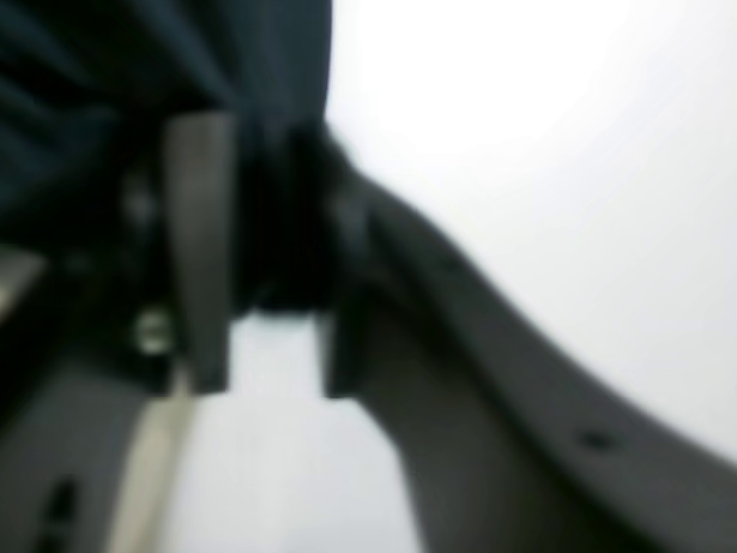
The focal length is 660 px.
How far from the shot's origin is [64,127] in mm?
105

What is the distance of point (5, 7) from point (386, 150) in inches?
3.08

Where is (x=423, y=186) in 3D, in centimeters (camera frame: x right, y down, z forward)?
(1.1, -2.0, 14.4)

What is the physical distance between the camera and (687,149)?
16.7 cm

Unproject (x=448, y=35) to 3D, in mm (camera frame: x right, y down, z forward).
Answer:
(17, -52, 140)

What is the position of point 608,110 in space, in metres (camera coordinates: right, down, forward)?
(0.054, -0.038, 0.158)

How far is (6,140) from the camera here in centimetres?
10.2

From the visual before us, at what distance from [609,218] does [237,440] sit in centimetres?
9.9

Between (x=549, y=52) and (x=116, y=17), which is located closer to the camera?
(x=116, y=17)

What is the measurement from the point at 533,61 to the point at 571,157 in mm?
24

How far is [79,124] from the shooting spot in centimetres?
10.6

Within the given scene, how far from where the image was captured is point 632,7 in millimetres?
155

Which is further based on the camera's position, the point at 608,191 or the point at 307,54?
the point at 608,191

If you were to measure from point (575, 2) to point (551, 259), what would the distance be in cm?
5.8

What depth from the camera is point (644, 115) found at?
161 millimetres

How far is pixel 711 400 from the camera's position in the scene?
183mm

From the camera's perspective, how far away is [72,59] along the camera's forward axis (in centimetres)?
10.3

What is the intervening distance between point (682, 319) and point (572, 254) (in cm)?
3.6

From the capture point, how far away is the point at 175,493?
0.451ft

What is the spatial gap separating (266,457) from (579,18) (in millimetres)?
119

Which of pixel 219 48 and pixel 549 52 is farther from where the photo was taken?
pixel 549 52
